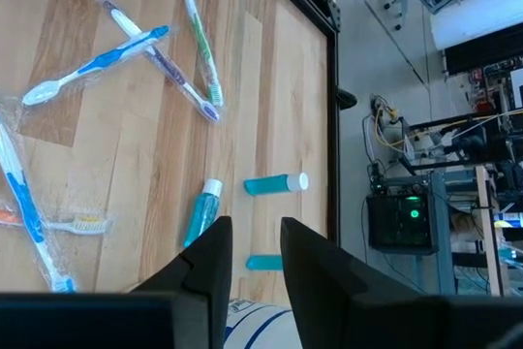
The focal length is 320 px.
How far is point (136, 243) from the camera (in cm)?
33.1
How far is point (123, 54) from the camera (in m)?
0.325
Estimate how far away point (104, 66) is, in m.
0.310
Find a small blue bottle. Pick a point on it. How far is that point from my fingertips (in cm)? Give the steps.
Where the fingertips would meet: pixel (256, 229), depth ≈ 10.9 cm
Small blue bottle: pixel (281, 183), depth ≈ 42.1 cm
Ahead = object depth − fingertip depth = 42.1 − 10.9 = 31.2 cm
Right of the fingertips ≈ 6.3 cm
Down from the fingertips ≈ -0.8 cm
Total distance = √(ahead² + right² + down²) = √(31.2² + 6.3² + (-0.8)²) = 31.8 cm
